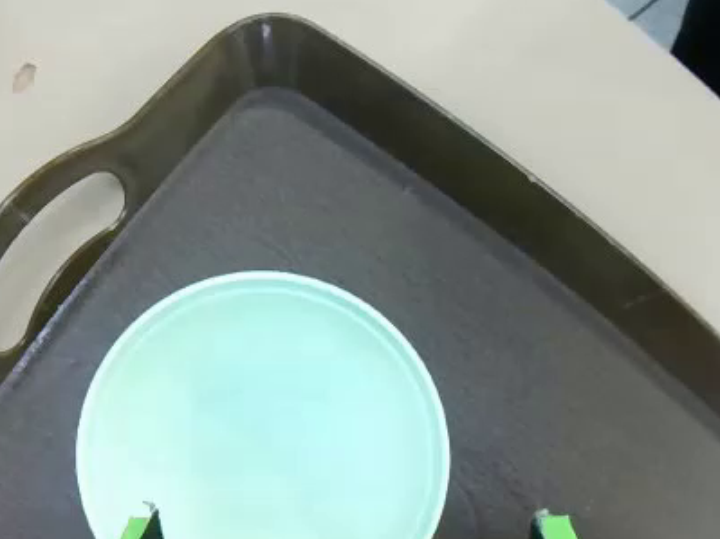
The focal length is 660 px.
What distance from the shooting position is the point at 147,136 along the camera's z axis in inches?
9.88

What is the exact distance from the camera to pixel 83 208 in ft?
0.826

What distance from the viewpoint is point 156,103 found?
24.8 cm

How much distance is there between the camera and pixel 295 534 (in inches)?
7.64

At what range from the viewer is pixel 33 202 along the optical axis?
225 millimetres

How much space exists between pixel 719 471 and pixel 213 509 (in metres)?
0.231

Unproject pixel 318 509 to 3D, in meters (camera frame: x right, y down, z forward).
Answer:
(-0.013, 0.076, 0.198)

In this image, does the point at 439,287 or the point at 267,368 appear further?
the point at 439,287

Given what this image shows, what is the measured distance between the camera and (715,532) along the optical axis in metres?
0.259

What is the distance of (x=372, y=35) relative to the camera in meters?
0.297

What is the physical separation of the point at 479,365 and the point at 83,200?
0.175 metres

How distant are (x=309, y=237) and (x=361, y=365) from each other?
76 millimetres

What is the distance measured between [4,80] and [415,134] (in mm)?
188

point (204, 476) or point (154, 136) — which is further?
point (154, 136)

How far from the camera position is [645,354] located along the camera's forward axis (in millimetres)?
277

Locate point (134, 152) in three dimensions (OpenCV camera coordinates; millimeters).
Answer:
(-89, -48, 249)

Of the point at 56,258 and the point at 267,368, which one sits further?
the point at 56,258

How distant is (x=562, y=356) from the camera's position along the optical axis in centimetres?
26.9

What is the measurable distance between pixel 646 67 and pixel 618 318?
0.146 metres

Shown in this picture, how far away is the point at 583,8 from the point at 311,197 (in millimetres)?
191

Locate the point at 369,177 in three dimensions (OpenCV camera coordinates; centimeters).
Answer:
(0.4, -3.9, 27.5)
